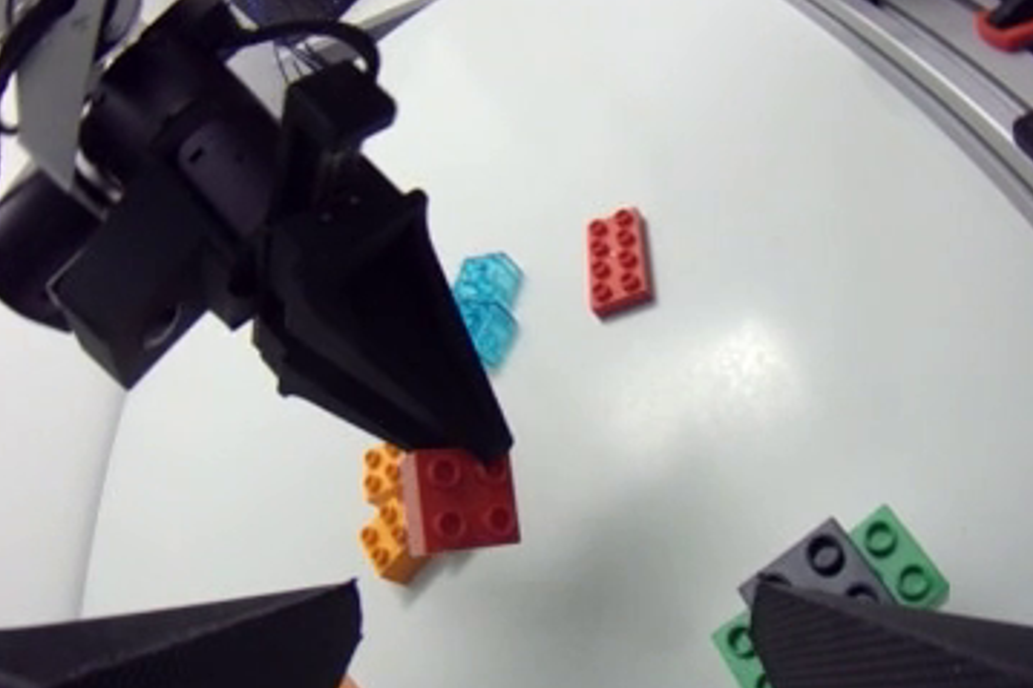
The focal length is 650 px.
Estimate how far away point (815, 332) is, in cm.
26.4
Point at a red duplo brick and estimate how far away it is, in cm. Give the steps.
Location: (456, 490)
Edge pixels: (403, 504), (512, 492)
Apparent size = sqrt((512 - 403)^2 + (504 - 492)^2) = 110 px
True size: about 3.3 cm
Depth = focal length * true size / apparent size = 650 * 3.3 / 110 = 19.5 cm
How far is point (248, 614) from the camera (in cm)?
7.6
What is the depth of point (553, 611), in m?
0.275
